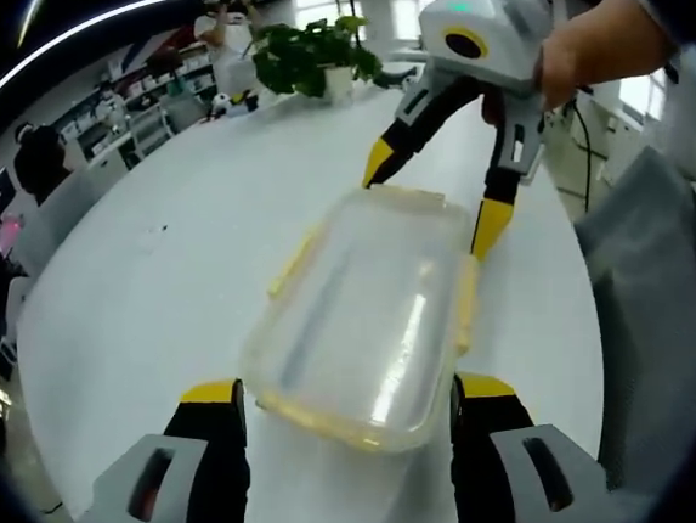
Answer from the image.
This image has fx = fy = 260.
1. Would you say pixel 203,178 or pixel 514,341 is farther from the camera?
Pixel 203,178.
2. Pixel 310,212 and pixel 190,314: which is further from the camera?
Pixel 310,212.
3. Need depth of pixel 379,102 from the camera.
61.0 centimetres.
4. Depth to pixel 231,85, please.
83.2 centimetres.
5. I'd like the distance from the camera to pixel 399,468.
12.9 centimetres.
